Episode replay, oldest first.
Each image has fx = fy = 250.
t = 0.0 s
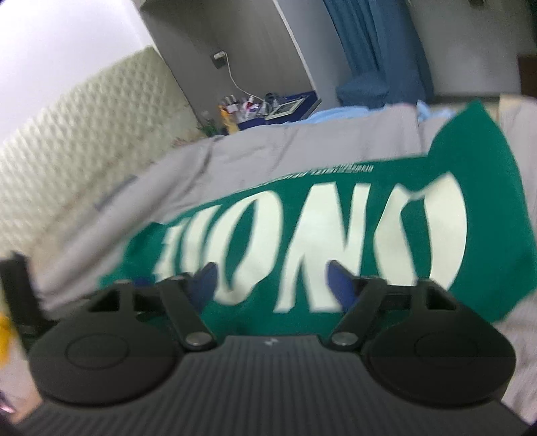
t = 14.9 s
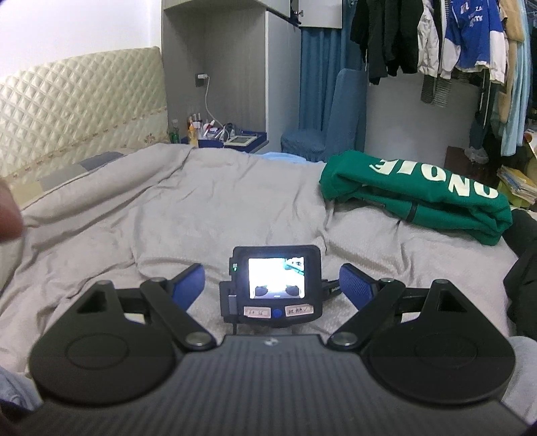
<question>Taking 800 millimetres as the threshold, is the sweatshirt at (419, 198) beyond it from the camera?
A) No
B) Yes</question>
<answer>A) No</answer>
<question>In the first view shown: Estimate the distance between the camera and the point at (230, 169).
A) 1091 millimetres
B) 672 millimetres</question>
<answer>B) 672 millimetres</answer>
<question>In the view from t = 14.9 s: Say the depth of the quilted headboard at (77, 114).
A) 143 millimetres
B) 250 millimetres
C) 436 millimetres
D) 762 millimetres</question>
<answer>D) 762 millimetres</answer>
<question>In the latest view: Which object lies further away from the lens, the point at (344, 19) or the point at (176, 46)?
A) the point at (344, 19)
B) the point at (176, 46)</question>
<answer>A) the point at (344, 19)</answer>
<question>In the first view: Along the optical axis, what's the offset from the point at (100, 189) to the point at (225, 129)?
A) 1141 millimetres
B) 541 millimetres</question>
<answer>B) 541 millimetres</answer>
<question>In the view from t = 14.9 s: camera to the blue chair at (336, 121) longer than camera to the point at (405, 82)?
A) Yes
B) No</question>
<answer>B) No</answer>
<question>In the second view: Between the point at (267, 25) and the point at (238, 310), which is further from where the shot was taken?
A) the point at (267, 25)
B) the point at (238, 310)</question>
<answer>A) the point at (267, 25)</answer>
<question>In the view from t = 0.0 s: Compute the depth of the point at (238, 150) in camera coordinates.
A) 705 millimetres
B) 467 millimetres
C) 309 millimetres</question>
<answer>A) 705 millimetres</answer>
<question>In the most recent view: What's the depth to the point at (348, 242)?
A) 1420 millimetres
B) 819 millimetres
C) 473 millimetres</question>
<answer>C) 473 millimetres</answer>
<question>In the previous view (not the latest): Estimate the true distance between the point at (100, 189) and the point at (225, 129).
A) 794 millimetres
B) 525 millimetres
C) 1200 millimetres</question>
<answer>A) 794 millimetres</answer>
